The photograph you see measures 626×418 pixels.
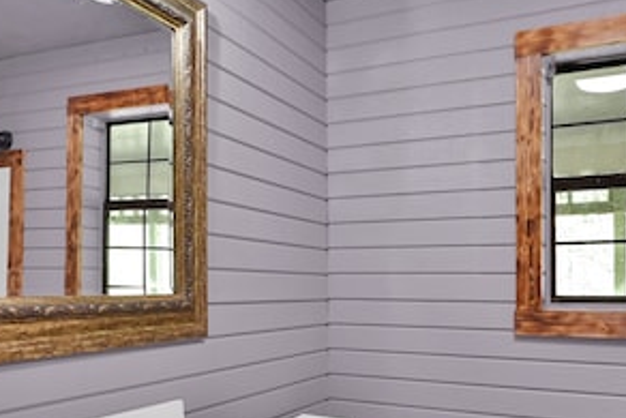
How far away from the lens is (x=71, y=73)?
156 centimetres

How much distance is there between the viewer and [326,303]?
8.05ft

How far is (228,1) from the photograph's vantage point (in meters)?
2.06

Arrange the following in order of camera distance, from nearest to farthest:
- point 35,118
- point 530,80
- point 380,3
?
point 35,118, point 530,80, point 380,3

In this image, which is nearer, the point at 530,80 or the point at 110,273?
the point at 110,273

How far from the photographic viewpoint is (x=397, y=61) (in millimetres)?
2407

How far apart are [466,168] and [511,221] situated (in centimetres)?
28

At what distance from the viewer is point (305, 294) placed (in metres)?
2.32

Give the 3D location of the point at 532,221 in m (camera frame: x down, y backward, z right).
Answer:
(0.05, -2.02, 0.80)

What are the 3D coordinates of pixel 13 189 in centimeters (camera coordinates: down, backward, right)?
(-3, -143, -63)

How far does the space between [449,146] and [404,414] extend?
3.52 feet

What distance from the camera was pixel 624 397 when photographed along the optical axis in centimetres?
179

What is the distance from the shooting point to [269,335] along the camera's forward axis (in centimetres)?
209

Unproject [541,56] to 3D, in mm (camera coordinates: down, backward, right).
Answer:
(-544, -2090, 833)

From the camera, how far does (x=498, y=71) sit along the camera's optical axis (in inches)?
85.8

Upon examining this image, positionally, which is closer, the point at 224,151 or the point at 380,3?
the point at 224,151

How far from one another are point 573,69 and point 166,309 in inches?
64.8

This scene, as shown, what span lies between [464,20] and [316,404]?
1.61 meters

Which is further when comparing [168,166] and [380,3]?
[380,3]

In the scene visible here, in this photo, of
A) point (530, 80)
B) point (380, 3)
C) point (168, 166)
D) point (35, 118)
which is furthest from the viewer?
point (380, 3)

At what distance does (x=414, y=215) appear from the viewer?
2292mm

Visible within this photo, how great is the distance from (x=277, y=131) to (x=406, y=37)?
66 cm

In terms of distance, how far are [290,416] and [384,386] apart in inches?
15.7
